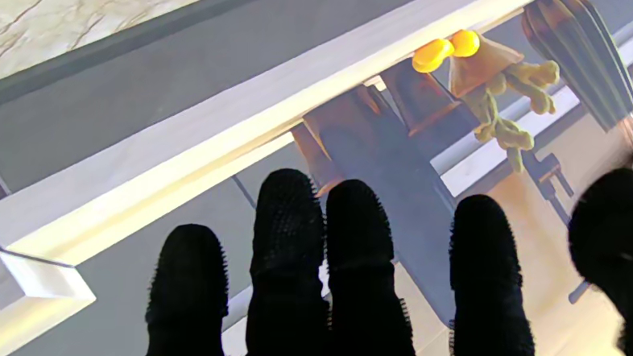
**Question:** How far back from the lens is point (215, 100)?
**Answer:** Its depth is about 0.408 meters.

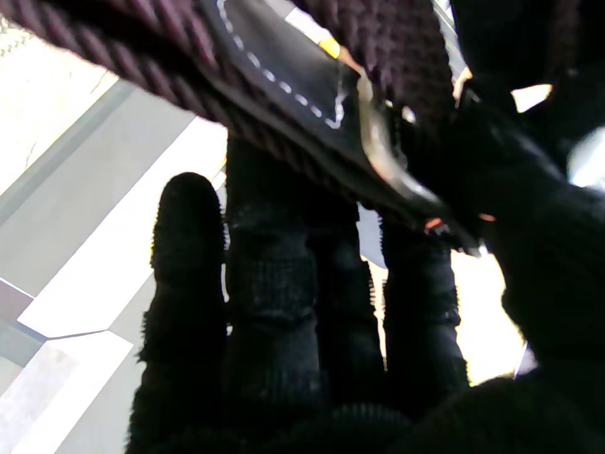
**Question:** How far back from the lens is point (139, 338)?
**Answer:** Its depth is about 0.364 meters.

